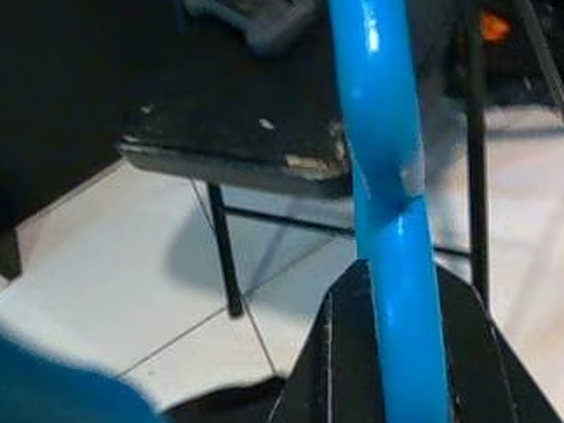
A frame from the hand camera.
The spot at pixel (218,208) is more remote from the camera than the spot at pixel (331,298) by 0.911 m.
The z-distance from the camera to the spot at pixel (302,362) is 0.081 m.
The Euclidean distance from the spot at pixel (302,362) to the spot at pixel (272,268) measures 1.020 m.
